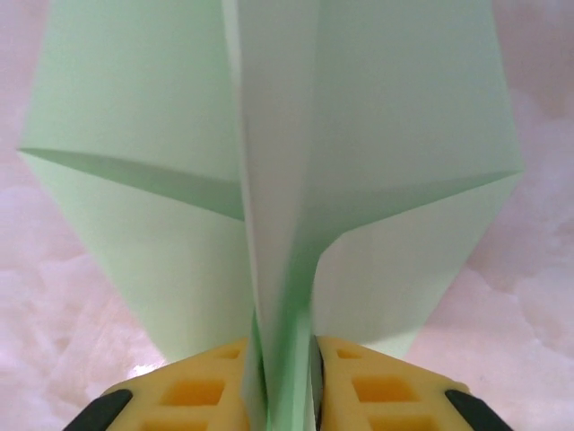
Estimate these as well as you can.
Q: Give the pixel coordinates of the paper plane.
A: (386, 136)
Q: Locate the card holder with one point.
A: not found
Q: Estimate the distance between the camera and the point at (141, 15). (in inches) No need to be exact.
A: 3 inches
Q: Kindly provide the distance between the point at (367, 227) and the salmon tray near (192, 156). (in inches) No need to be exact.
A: no salmon tray in this image
Q: At what distance from the camera does the point at (82, 312) appear in inches? No need to be exact.
A: 4 inches
